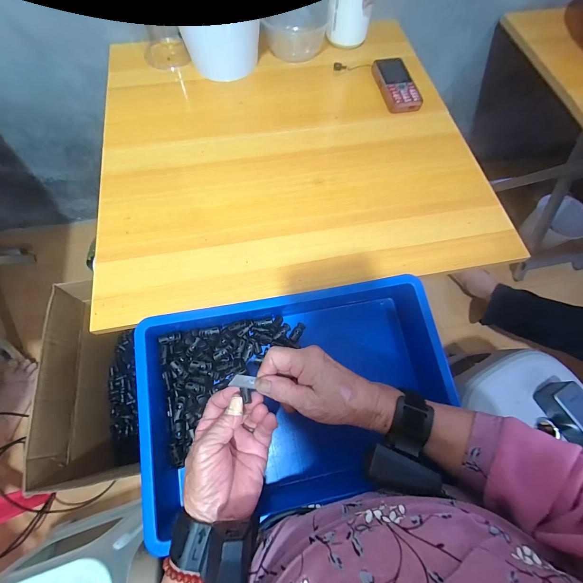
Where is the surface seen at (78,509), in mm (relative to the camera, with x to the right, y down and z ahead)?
(-523, 534, 711)

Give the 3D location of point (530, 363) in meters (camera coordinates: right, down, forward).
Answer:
(0.463, 0.141, 0.563)

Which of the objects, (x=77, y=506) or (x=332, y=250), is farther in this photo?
(x=77, y=506)

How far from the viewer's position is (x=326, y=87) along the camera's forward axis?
1.809 ft

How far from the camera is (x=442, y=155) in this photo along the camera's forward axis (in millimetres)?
488

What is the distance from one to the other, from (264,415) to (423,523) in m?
0.162

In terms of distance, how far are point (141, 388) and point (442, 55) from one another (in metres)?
0.994

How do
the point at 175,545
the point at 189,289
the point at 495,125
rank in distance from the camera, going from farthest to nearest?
the point at 495,125 → the point at 189,289 → the point at 175,545

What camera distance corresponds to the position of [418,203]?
1.479 feet

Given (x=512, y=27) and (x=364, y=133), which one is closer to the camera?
(x=364, y=133)

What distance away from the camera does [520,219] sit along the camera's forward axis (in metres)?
1.188

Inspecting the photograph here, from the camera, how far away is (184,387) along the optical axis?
369 mm

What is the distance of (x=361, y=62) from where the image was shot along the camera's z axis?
57.5 cm

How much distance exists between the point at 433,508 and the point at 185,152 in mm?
552

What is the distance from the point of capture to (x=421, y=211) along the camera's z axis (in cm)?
44.6

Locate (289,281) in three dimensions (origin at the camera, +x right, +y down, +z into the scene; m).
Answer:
(-0.003, -0.013, 0.389)

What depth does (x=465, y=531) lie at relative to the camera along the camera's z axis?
9.04 inches

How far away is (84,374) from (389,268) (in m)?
0.683

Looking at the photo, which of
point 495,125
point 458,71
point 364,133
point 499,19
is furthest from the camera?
point 495,125

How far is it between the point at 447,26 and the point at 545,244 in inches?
31.15

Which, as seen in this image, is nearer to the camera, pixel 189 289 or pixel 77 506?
pixel 189 289

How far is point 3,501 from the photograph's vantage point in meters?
0.616

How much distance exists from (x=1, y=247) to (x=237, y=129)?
40.31 inches
